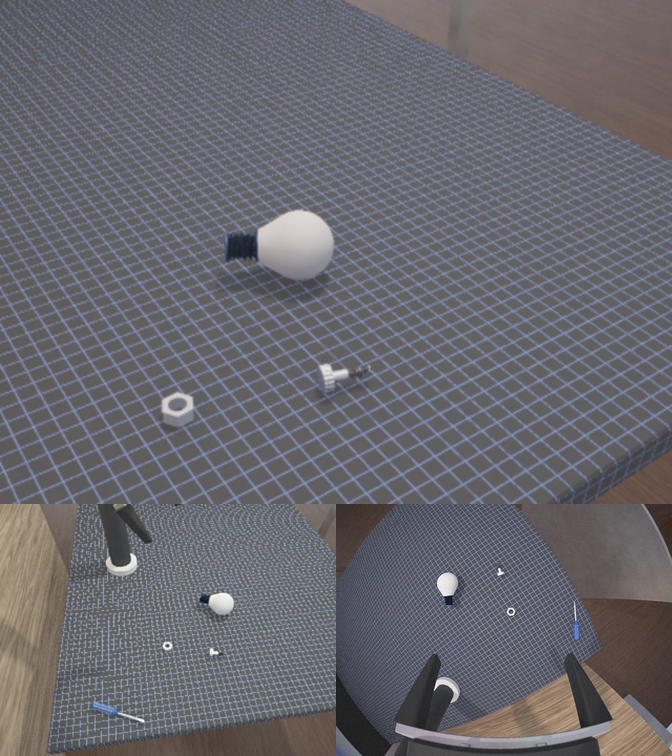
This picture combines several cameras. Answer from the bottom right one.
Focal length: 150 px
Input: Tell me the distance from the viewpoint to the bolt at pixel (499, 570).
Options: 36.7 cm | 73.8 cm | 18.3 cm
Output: 36.7 cm
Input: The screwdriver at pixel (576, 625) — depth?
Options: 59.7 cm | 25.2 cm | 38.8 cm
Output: 38.8 cm
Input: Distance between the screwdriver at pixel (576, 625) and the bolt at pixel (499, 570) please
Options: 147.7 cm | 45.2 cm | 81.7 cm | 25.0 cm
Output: 25.0 cm
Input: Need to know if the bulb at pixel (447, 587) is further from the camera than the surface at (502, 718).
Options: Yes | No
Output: No
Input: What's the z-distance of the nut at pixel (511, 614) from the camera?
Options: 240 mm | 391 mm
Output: 391 mm
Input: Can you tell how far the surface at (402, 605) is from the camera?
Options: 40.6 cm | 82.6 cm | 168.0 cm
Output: 40.6 cm
